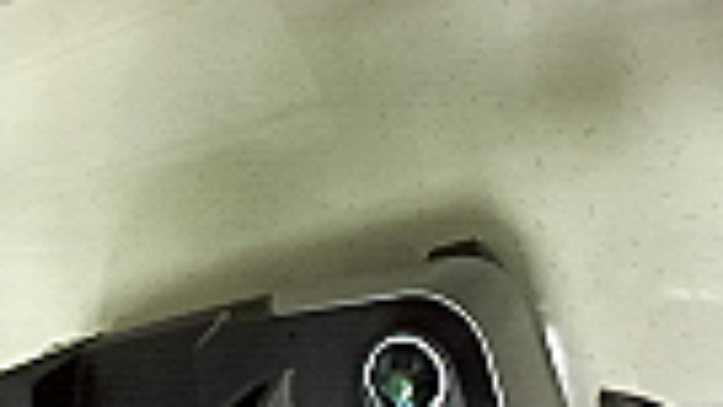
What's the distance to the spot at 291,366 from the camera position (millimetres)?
roughly 350 millimetres
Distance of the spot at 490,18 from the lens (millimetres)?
roughly 603 millimetres
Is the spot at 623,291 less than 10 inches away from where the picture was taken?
no
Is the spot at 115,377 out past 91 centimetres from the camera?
no
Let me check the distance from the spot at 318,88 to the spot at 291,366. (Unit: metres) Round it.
roughly 0.44 metres
